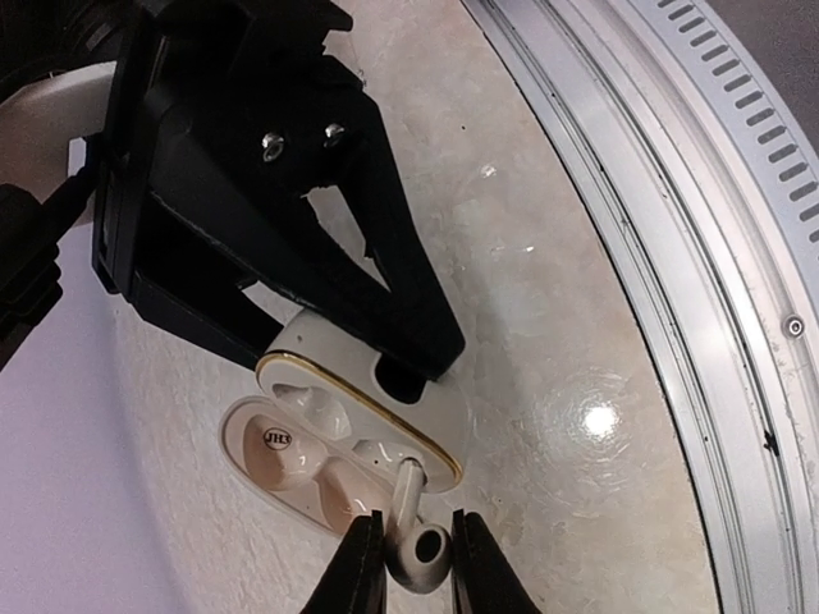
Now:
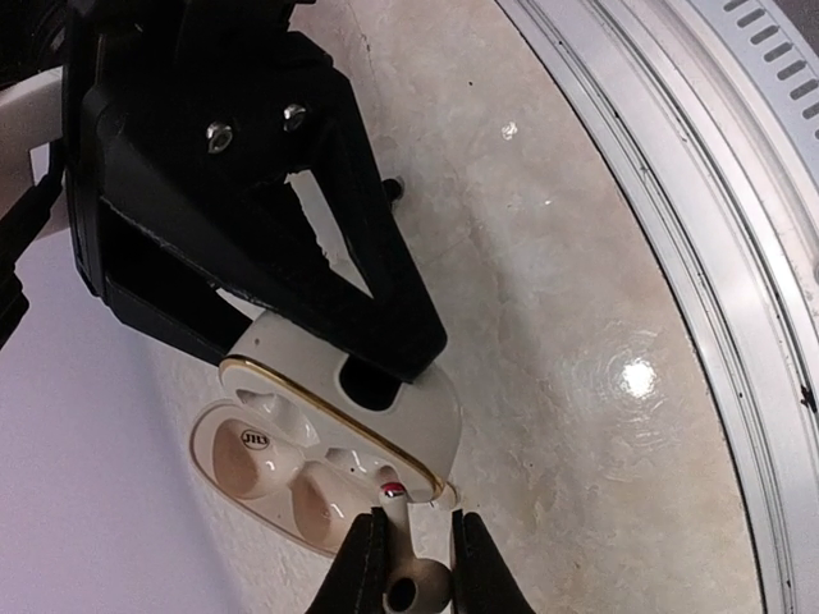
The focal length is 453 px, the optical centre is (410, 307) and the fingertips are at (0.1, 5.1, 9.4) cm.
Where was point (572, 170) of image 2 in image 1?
[556, 220]
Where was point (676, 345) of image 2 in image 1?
[646, 390]
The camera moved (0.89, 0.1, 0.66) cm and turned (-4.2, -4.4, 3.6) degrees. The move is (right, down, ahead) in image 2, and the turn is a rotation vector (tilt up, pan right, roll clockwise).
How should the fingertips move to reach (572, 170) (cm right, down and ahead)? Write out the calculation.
In image 1: (556, 220)
Lens distortion: too large to triangulate
Depth by eye ≈ 22.1 cm
Right of the camera ≈ 8.5 cm
Down from the camera ≈ -7.2 cm
From the fingertips = (right, down, depth) − fingertips = (8.5, -7.2, 22.1) − (0.1, 5.1, 9.4) = (8.4, -12.3, 12.7) cm
Between the fingers? no
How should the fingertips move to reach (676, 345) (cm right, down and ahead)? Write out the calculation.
In image 1: (646, 390)
Lens distortion: too large to triangulate
Depth by eye ≈ 19.5 cm
Right of the camera ≈ 13.0 cm
Down from the camera ≈ 1.8 cm
From the fingertips = (right, down, depth) − fingertips = (13.0, 1.8, 19.5) − (0.1, 5.1, 9.4) = (12.9, -3.3, 10.1) cm
Between the fingers? no
